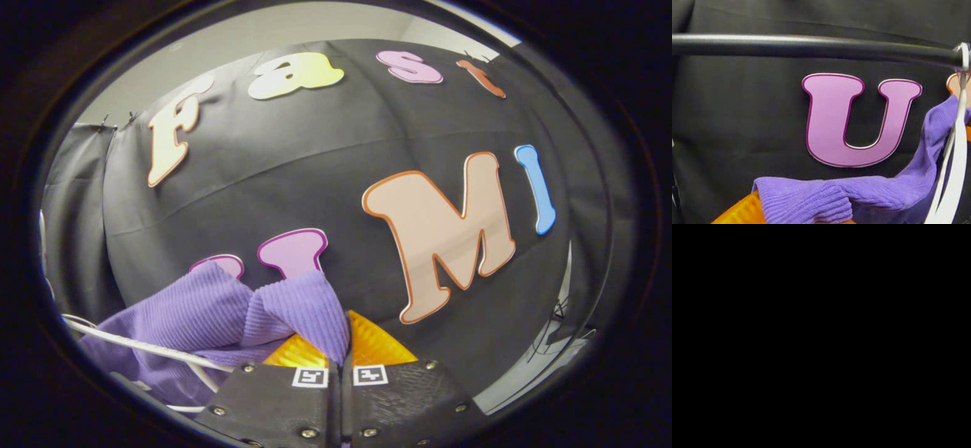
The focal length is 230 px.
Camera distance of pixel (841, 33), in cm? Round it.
52 cm
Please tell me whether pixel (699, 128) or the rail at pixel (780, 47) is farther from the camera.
Pixel (699, 128)
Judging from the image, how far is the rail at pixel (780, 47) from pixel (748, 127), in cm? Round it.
40 cm
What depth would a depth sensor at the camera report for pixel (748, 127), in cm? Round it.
50 cm
